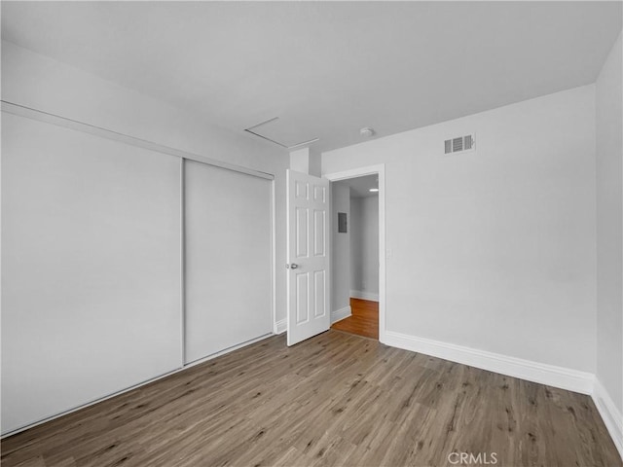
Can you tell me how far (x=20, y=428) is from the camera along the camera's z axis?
5.91 feet

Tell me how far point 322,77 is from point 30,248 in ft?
7.89

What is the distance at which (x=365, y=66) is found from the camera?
6.57 ft

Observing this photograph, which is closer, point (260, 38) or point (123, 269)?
point (260, 38)

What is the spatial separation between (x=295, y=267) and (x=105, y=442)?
2100 millimetres

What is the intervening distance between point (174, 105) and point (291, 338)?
2.74 metres

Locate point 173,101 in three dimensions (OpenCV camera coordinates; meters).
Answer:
(-1.27, -1.22, 2.51)

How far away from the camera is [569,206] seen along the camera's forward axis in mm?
2281

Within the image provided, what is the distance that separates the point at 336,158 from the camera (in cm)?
380

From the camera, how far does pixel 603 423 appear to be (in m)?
1.84

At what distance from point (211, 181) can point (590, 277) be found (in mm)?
3554

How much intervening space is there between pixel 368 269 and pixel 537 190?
12.5 ft

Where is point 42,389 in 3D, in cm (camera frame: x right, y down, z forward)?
(-186, 108, 188)

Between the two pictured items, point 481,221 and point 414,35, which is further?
point 481,221

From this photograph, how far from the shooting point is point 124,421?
191 cm

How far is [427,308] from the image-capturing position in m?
3.01

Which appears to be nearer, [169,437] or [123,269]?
[169,437]

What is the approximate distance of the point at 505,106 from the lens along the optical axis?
2.57m

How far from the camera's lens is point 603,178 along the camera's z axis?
203 cm

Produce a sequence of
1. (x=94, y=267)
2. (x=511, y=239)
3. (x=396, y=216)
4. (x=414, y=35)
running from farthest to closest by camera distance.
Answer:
1. (x=396, y=216)
2. (x=511, y=239)
3. (x=94, y=267)
4. (x=414, y=35)

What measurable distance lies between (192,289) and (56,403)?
1.21 m

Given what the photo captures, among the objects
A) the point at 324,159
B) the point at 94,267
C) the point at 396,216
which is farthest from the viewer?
the point at 324,159

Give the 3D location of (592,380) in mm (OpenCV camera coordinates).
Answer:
(2246, 1179, 2176)
